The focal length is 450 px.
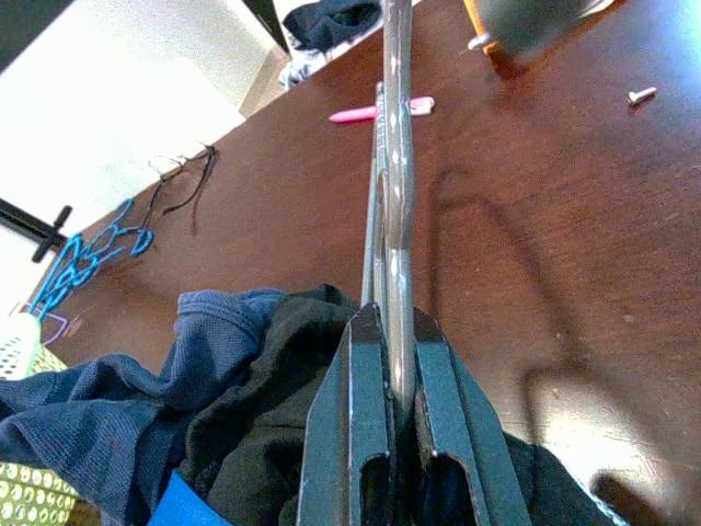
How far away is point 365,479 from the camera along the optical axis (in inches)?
2.54

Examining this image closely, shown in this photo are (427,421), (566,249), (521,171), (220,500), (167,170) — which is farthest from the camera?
(167,170)

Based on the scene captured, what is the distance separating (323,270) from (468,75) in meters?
0.194

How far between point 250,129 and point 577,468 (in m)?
0.558

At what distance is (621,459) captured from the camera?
0.160m

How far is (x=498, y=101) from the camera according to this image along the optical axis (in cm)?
31.1

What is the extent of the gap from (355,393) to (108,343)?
0.514 meters

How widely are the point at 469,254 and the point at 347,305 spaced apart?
75 millimetres

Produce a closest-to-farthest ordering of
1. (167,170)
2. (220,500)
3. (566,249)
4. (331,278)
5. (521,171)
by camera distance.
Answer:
(220,500) → (566,249) → (521,171) → (331,278) → (167,170)

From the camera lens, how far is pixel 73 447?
18.3cm

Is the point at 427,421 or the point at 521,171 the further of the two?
the point at 521,171

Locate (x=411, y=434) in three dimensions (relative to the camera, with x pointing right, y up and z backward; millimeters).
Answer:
(10, -30, -74)

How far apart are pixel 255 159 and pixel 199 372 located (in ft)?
1.187

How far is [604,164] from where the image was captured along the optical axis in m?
0.232

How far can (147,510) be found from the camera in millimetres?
189

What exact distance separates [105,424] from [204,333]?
61mm

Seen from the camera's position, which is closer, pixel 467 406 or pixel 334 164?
pixel 467 406

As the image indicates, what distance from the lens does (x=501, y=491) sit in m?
0.062

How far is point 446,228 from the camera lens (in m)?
0.273

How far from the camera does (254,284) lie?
1.237 feet

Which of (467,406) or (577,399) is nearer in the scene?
(467,406)

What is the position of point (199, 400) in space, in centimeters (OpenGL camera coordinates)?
(-7.5, -7.1, -21.8)

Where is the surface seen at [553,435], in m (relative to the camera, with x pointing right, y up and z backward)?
(0.082, -0.072, -0.178)
